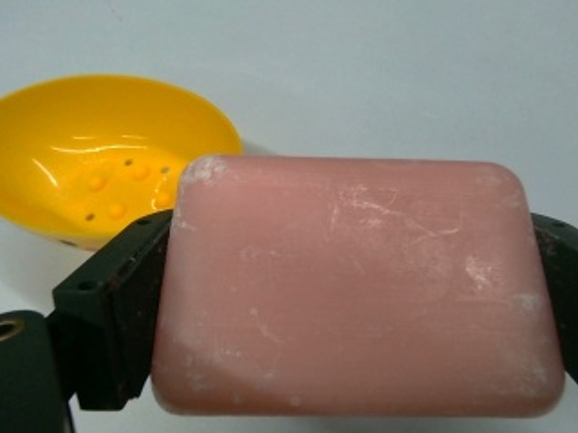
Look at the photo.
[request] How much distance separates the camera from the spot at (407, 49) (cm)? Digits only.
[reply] 23.8
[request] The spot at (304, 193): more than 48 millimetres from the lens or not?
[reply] Yes.
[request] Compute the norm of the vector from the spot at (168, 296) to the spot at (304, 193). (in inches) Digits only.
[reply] 1.3
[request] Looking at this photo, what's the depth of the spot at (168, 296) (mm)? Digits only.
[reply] 75
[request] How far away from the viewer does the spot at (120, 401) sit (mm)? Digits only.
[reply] 69
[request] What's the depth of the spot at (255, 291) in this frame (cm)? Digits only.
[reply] 7.3
